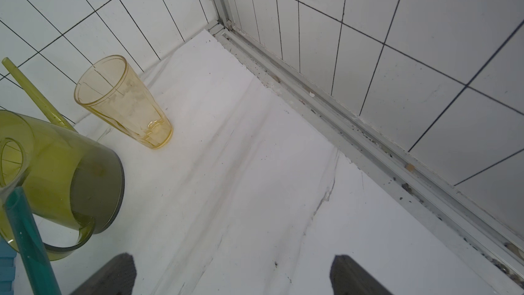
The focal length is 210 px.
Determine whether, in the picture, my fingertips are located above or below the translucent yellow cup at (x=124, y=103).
Below
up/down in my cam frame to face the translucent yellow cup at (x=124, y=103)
up
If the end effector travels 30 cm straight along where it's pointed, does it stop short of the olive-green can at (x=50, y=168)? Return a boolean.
False
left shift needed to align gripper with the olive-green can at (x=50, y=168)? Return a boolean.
True
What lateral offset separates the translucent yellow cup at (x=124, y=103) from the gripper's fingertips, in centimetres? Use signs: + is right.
-15.1
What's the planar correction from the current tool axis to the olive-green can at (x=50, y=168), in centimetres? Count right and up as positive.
-24.1, -5.4
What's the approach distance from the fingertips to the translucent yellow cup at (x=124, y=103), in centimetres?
21.0
